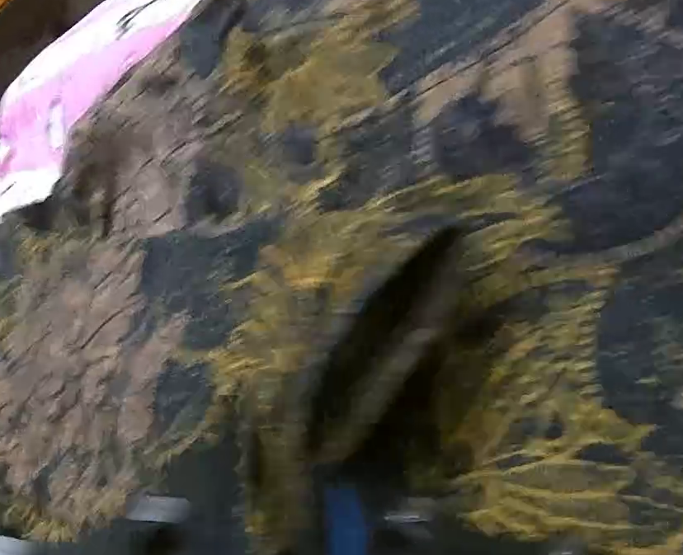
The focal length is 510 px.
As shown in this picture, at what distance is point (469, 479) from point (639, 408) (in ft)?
0.119

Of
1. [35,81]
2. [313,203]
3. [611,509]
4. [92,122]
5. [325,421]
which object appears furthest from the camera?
[35,81]

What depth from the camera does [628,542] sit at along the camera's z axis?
7.1 centimetres

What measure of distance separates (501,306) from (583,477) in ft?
0.126

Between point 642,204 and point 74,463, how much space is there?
0.199m

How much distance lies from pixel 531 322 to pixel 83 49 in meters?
0.329

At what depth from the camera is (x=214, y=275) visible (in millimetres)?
163

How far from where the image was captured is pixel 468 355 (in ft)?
0.337

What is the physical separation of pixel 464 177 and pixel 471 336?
3.6 centimetres

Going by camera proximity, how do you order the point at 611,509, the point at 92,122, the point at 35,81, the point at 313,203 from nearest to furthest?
the point at 611,509 → the point at 313,203 → the point at 92,122 → the point at 35,81

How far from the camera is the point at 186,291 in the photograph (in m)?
0.170

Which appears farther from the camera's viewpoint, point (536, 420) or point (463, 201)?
point (463, 201)

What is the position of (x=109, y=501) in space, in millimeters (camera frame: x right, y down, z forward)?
(-77, 77, 148)

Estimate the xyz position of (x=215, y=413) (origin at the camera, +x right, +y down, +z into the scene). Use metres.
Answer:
(-0.034, 0.038, 0.133)

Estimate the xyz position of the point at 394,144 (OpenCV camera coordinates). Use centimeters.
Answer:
(1.4, -3.3, 12.6)

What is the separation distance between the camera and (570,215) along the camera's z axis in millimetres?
96

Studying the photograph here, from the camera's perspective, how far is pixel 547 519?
82mm

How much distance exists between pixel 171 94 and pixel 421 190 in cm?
14.1

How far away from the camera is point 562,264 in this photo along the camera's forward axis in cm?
9.5

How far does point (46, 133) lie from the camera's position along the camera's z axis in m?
0.330

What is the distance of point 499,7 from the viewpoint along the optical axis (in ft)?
0.370

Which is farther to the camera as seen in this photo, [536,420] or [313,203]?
[313,203]

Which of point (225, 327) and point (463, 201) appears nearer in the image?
point (463, 201)
